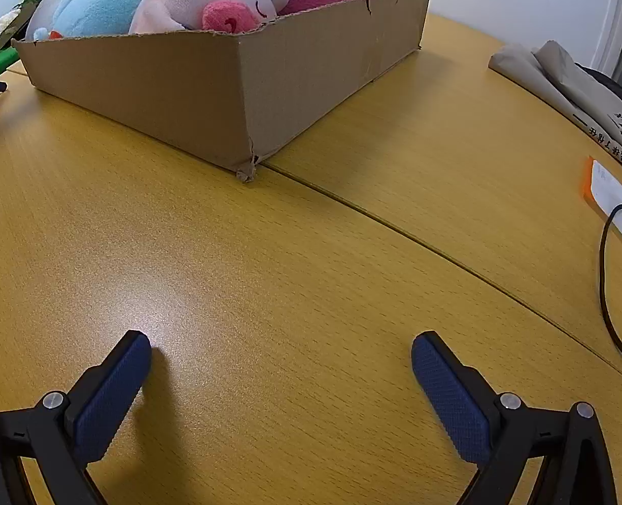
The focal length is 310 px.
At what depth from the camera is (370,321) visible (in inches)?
5.02

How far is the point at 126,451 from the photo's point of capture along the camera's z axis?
0.086 m

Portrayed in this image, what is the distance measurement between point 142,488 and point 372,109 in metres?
0.271

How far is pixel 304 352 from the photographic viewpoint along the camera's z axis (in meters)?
0.118

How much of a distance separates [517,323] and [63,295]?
0.747 ft

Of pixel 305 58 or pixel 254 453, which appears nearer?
pixel 254 453

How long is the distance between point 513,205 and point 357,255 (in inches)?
4.87

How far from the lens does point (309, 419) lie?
10.3 cm

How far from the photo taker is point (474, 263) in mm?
148

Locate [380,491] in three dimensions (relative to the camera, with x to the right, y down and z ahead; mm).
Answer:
(28, 88, 88)

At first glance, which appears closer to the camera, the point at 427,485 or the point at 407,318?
the point at 427,485

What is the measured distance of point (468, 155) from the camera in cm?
20.2

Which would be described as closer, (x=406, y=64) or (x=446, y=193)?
(x=446, y=193)

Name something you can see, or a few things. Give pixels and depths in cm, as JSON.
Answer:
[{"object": "box", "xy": [195, 96], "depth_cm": 13.4}, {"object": "light blue plush", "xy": [109, 5], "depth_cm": 19.6}, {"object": "pale pink pig plush", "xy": [210, 0], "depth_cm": 14.8}]

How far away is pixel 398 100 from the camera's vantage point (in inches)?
9.43

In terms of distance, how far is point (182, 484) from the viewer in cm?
8.3

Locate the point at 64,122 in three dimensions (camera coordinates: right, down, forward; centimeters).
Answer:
(-23.0, -12.3, 20.6)

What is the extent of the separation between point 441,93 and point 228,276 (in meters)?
0.268
